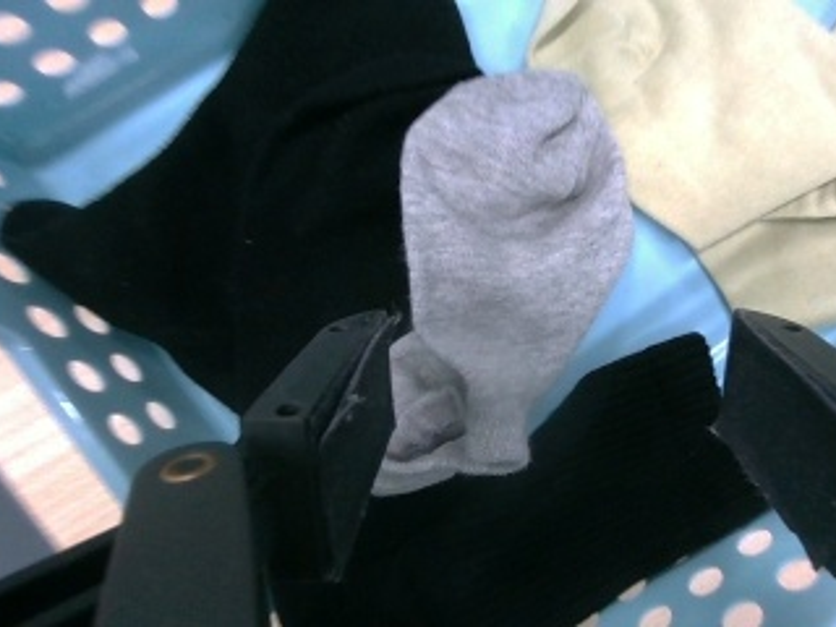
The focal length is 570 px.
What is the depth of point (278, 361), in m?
0.154
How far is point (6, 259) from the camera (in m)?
0.126
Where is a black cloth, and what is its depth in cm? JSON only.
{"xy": [233, 249], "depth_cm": 15.0}
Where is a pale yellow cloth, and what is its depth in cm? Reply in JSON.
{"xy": [758, 105], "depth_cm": 17.3}
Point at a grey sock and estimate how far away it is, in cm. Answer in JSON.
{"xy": [513, 184], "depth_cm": 14.2}
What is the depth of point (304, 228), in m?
0.154
